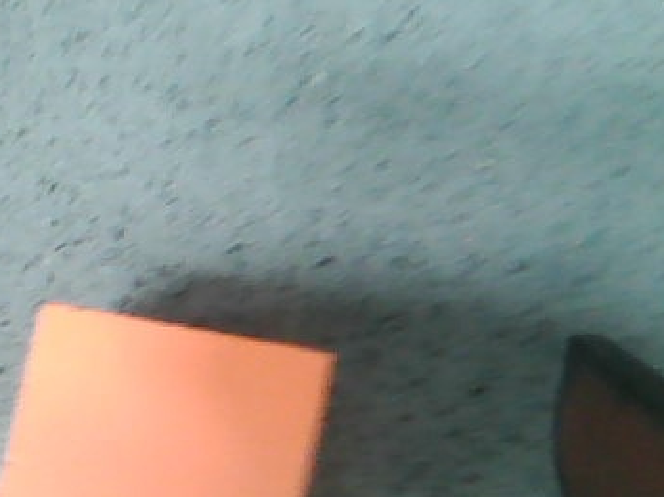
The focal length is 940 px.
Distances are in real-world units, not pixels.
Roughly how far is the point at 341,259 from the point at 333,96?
4.5 cm

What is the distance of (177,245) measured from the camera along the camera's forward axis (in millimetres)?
250

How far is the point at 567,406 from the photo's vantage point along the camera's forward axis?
119mm

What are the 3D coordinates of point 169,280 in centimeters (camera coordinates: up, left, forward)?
(-0.8, 4.3, 24.8)

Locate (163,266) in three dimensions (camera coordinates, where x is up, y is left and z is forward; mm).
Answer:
(-5, 45, 249)

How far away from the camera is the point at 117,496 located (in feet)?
0.588

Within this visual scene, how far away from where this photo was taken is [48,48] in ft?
0.842

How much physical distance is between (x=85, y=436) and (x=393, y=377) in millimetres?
91

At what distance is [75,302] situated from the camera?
9.69 inches

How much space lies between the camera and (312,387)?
0.606ft

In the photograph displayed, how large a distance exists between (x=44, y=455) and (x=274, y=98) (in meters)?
0.119

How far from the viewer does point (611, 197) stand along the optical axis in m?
0.258

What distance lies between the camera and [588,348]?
11.4 cm

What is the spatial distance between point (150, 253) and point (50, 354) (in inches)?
2.74

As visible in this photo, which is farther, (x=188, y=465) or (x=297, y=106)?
(x=297, y=106)

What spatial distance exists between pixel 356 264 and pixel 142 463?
0.090 m

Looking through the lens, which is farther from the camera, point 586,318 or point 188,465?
point 586,318

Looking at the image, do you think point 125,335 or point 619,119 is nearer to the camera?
point 125,335

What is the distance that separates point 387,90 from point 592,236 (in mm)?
66

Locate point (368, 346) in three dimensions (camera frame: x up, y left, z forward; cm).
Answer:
(-2.5, -0.9, 24.8)

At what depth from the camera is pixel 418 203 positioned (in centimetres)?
25.5
